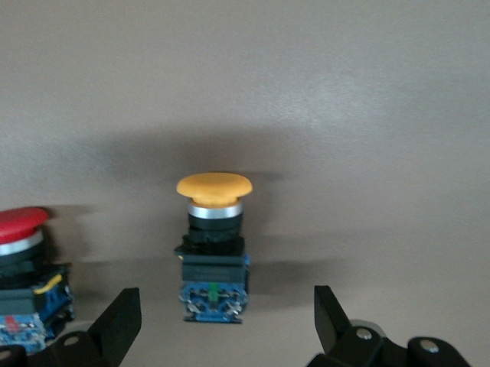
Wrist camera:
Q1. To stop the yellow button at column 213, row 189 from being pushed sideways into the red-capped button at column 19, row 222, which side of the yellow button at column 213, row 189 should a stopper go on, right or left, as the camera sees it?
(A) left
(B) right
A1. A

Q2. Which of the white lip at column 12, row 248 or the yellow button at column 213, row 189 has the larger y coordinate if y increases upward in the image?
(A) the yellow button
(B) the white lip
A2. A

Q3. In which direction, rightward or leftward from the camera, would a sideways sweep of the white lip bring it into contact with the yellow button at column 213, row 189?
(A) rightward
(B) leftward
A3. A

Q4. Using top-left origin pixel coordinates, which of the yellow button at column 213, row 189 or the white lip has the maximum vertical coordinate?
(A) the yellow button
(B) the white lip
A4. B

